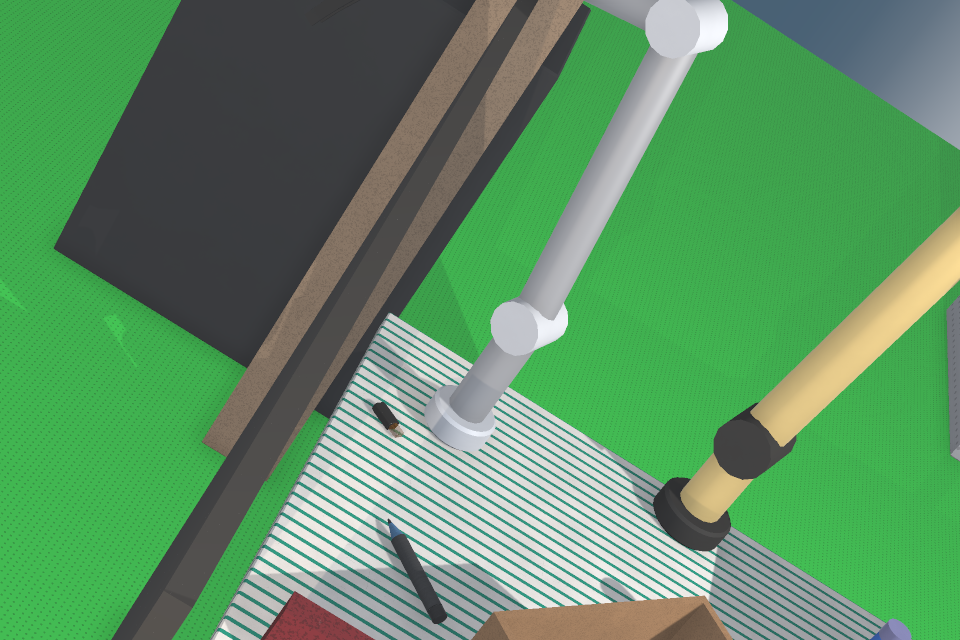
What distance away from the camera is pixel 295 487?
6.431 feet

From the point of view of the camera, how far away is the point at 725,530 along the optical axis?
89.42 inches

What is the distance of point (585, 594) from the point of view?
6.840 ft

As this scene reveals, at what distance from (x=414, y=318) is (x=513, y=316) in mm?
1584

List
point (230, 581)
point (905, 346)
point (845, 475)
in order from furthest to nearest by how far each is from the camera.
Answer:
point (905, 346) → point (845, 475) → point (230, 581)

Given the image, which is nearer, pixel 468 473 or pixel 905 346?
pixel 468 473

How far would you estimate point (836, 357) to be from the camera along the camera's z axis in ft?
6.913

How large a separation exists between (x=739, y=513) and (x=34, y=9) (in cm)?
181.1

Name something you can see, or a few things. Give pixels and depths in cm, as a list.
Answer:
- plug (387,419): 211.7 cm

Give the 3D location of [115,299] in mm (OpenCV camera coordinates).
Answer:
(-648, -36, 3189)

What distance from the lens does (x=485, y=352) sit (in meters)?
2.120

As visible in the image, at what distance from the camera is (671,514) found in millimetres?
2252

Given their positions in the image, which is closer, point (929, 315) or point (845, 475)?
point (845, 475)

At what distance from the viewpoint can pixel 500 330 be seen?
2.081 metres

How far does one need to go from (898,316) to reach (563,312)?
0.385 metres

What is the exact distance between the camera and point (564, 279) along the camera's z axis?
2.042 m

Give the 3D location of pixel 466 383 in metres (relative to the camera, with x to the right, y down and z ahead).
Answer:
(-0.016, 0.076, 2.141)

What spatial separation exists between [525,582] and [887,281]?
541 mm
